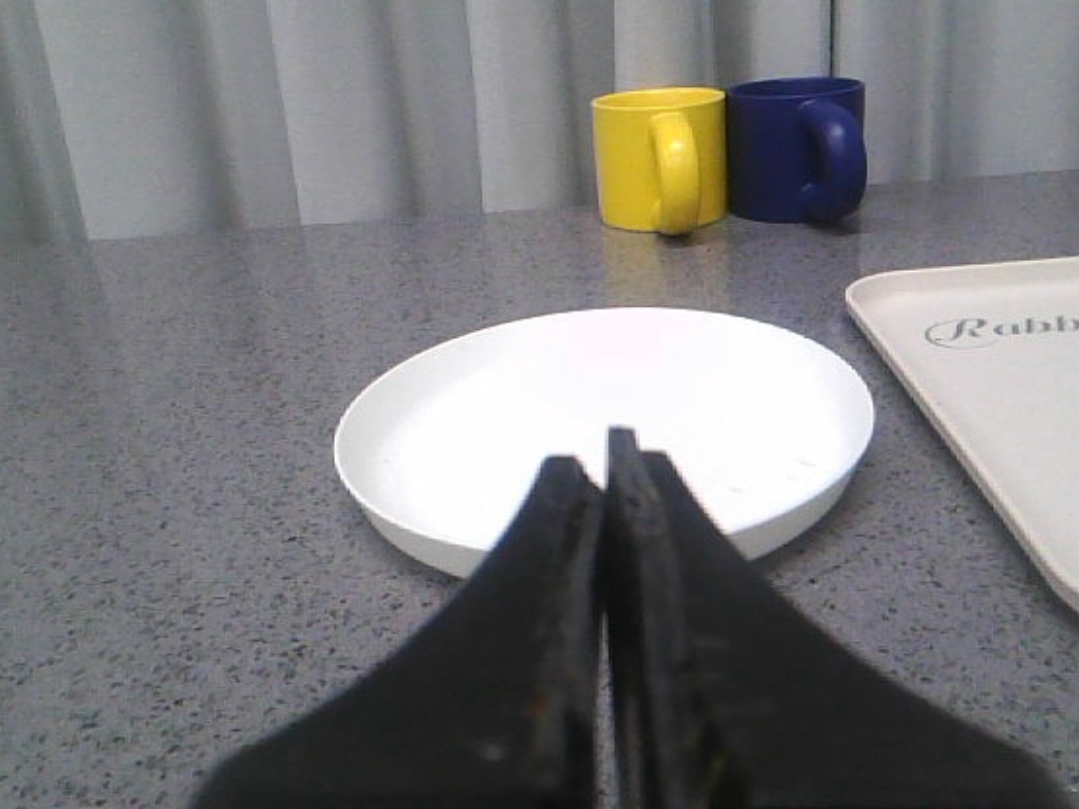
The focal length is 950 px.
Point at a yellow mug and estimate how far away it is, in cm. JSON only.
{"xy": [658, 137], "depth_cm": 57.3}
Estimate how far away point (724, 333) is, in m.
0.399
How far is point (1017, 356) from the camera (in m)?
0.386
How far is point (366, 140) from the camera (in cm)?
69.5
